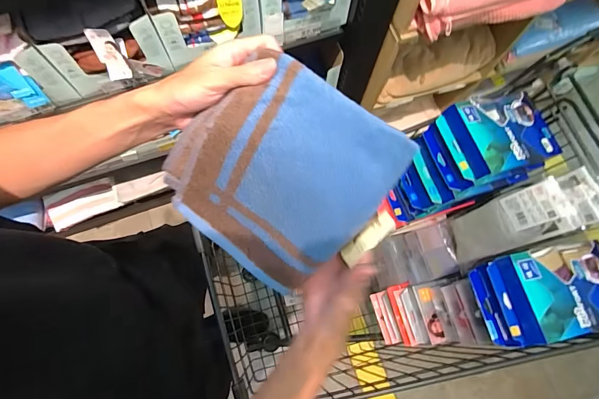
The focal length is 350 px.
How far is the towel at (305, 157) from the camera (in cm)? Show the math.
Edges: (343, 94), (218, 245)
Physical span ≈ 17.6 cm
Span in the image = √((343 - 218)² + (245 - 94)²) = 196 px
Distance = focal length × physical span / span in the image = 350 × 17.6 / 196 = 31.4 cm
